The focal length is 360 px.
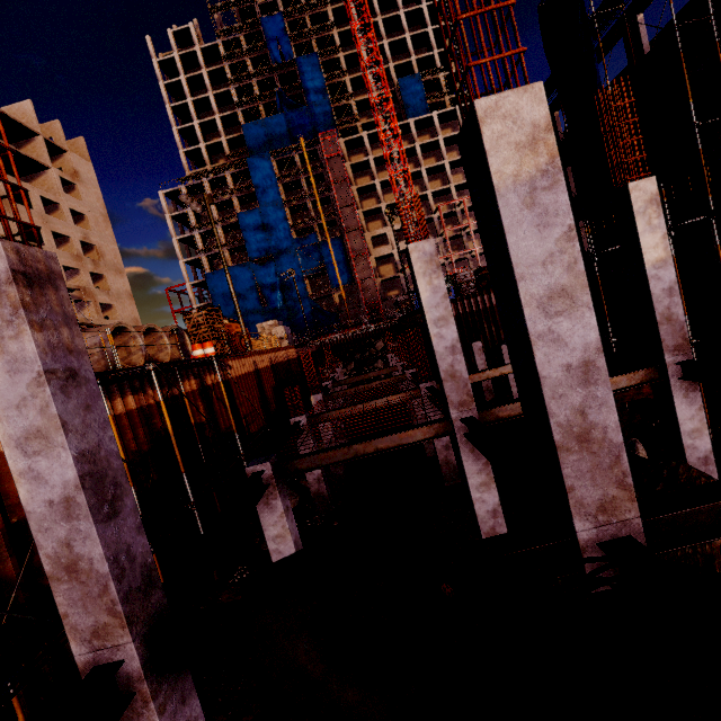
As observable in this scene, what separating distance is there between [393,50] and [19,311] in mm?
84069

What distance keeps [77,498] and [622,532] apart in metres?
5.15

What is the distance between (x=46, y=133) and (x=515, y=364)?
222ft

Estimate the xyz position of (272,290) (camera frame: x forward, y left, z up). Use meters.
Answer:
(60.34, 14.80, 11.79)

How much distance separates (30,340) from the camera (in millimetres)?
3324

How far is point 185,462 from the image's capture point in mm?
13070

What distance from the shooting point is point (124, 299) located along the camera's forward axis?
5041cm

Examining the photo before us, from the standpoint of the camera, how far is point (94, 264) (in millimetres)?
46188

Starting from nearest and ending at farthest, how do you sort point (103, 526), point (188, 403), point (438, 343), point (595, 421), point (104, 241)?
point (595, 421)
point (103, 526)
point (438, 343)
point (188, 403)
point (104, 241)

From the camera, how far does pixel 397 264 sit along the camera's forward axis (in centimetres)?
6166

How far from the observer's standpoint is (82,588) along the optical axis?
3.49 meters

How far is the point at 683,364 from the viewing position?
26.1ft

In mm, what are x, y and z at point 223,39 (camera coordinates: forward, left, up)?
(63594, 24146, 56539)

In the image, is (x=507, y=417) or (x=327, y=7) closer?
(x=507, y=417)

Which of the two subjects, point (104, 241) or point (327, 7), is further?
point (327, 7)

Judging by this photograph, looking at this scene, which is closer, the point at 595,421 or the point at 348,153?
the point at 595,421

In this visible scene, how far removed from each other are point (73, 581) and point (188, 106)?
83836mm

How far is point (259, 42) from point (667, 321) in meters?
85.1

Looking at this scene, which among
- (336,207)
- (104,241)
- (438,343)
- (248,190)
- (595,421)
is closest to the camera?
(595,421)

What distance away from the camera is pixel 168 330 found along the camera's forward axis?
49.8ft

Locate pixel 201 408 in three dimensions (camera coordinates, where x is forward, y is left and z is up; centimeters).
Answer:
(1505, 665, -200)

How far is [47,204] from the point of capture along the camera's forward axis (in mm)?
43531

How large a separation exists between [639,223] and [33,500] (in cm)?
1124
